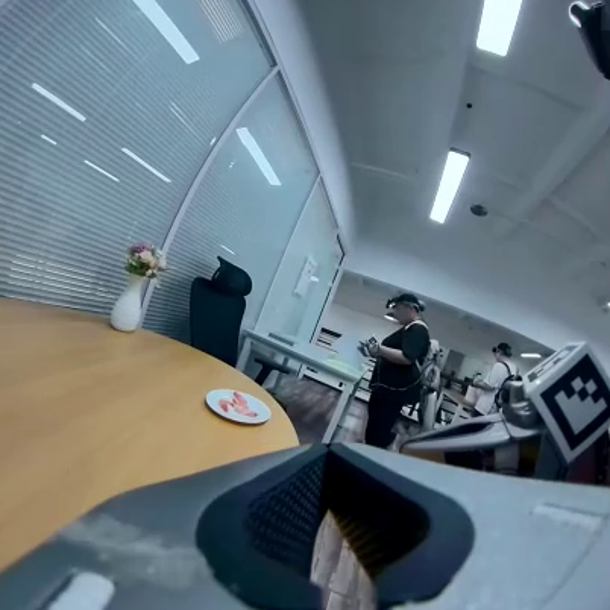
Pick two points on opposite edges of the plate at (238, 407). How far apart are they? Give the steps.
Real size ≈ 15.8 cm
Edge pixels: (204, 399), (271, 415)
Apparent size = √((271 - 204)² + (415 - 399)²) = 69 px
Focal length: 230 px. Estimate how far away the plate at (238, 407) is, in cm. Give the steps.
Distance from the camera = focal length · real size / apparent size = 230 · 15.8 / 69 = 52.7 cm
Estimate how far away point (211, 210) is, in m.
1.120
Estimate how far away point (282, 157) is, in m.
1.462
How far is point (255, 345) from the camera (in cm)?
194.9
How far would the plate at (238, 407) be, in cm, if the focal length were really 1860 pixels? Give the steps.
Distance from the camera = focal length · real size / apparent size = 1860 · 15.8 / 69 = 425.9 cm
